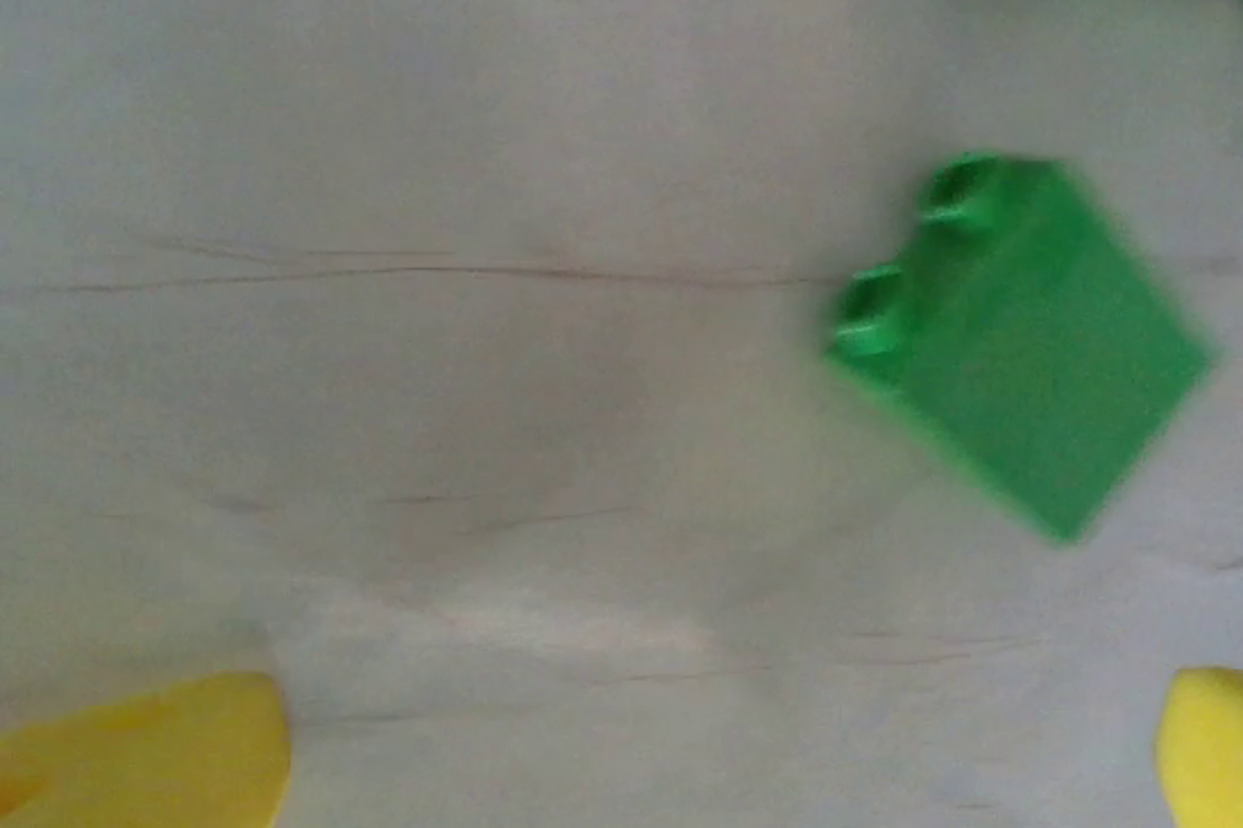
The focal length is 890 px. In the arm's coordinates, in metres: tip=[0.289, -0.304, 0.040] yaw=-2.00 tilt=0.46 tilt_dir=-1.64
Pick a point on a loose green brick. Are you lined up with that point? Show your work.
Loose green brick: at (1017, 345)
Spot straight below the gripper: (654, 628)
Gap right in the image ≈ 0.034 m
Gap up in the image ≈ 0.036 m
Image right, in the arm's axes = (cos(yaw), sin(yaw)) = (cos(-2.00), sin(-2.00)) = (-0.416, -0.909)
Image up, in the arm's axes = (-sin(yaw), cos(yaw)) = (0.909, -0.416)
Move = gap right × image right + gap up × image up = 0.034 × (-0.416, -0.909) + 0.036 × (0.909, -0.416) = (0.019, -0.046) m
New position = tip + move = (0.289, -0.304) + (0.019, -0.046) = (0.308, -0.350) m
Distance to move = √(0.019² + (-0.046)²) = 0.050 m
Lined up (within 0.02 m)? 0.050 ≥ 0.02, so no
